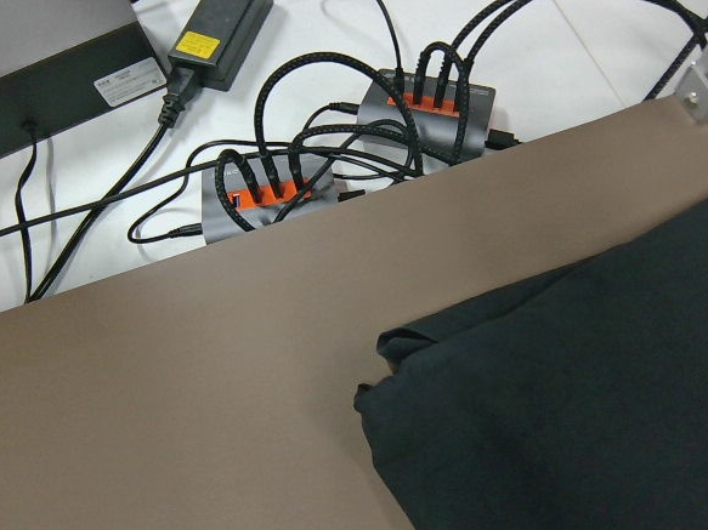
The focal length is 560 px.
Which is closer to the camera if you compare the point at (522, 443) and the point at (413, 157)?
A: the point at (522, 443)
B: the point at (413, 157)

A

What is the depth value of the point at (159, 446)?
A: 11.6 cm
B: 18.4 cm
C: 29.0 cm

C

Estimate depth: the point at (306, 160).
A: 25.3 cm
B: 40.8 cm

B

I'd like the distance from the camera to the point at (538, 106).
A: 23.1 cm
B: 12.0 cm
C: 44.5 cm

C

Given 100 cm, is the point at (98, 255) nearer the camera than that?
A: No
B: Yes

B

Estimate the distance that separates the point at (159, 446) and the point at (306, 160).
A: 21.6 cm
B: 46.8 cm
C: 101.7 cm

A

